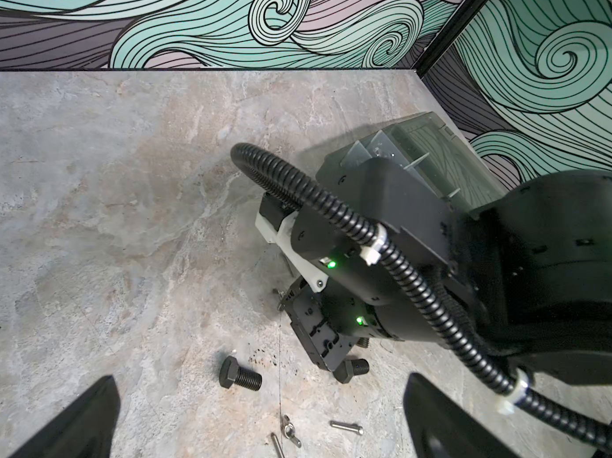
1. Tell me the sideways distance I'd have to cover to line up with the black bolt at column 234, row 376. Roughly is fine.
3 cm left.
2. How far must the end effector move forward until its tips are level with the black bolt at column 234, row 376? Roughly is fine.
13 cm.
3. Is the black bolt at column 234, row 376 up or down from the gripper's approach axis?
Down.
